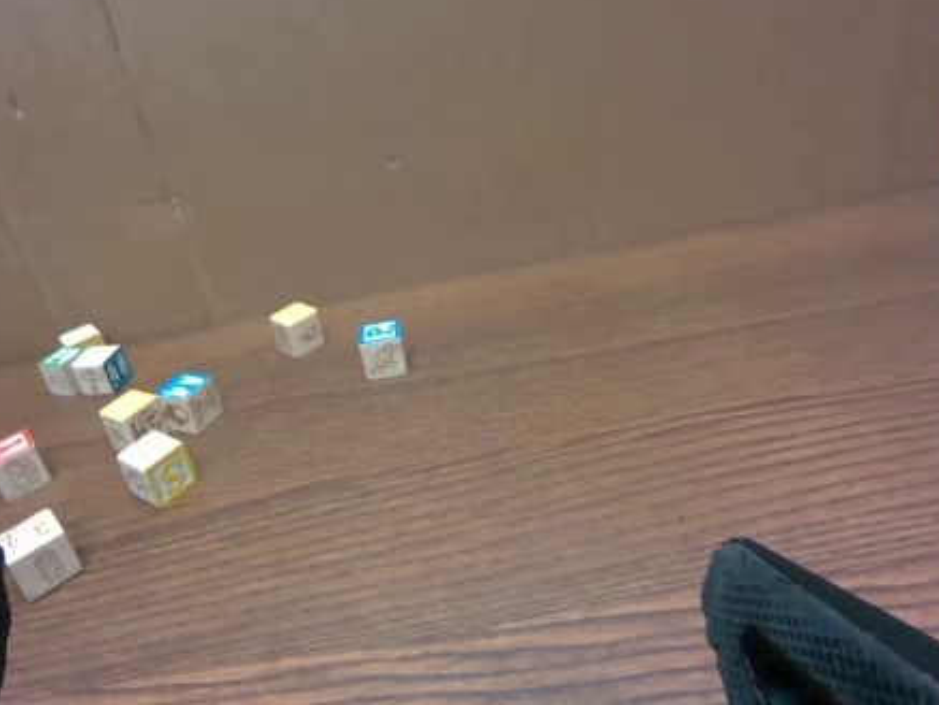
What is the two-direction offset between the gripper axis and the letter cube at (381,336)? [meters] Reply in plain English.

The sideways and vertical offset from the gripper's axis to the letter cube at (381,336) is 0.004 m to the right and 0.143 m down.

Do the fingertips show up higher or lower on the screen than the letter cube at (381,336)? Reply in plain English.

The fingertips are lower in the photo.

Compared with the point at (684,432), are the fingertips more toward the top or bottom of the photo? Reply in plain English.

The fingertips are closer to the bottom edge than the point at (684,432).

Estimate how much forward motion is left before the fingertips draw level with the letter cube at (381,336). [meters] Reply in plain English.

Only counting the approach direction, the letter cube at (381,336) is forward of the fingertip plane by 0.364 m.

